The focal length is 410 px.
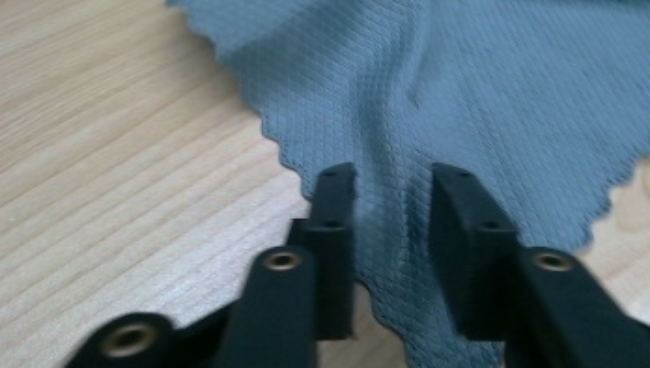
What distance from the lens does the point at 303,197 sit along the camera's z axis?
118 millimetres

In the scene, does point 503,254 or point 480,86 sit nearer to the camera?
point 503,254

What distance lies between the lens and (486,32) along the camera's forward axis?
14.6 centimetres

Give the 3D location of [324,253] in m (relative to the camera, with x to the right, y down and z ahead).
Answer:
(0.000, 0.012, 0.073)

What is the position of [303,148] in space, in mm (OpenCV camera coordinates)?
(-6, -10, 117)

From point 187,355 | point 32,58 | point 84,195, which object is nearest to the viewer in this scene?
point 187,355

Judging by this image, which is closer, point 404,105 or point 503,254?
point 503,254

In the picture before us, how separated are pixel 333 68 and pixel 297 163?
0.114ft

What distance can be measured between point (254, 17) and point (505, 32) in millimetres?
91

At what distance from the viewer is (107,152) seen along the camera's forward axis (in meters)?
0.133

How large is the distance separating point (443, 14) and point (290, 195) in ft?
0.300

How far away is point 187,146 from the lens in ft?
0.434

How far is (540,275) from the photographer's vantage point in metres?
0.062

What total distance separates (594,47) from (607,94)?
0.022 metres

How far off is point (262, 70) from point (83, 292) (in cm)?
7.9

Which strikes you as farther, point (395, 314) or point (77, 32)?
point (77, 32)

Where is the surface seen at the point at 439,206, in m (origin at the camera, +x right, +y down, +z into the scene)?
(0.025, 0.005, 0.086)

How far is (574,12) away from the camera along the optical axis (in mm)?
149

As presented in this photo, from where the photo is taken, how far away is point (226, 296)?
107mm

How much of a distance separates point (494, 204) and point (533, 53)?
92mm

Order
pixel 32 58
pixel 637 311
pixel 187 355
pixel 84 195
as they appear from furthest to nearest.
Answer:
pixel 32 58, pixel 84 195, pixel 637 311, pixel 187 355

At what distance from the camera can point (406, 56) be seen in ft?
0.416

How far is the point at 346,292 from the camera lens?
0.246 feet
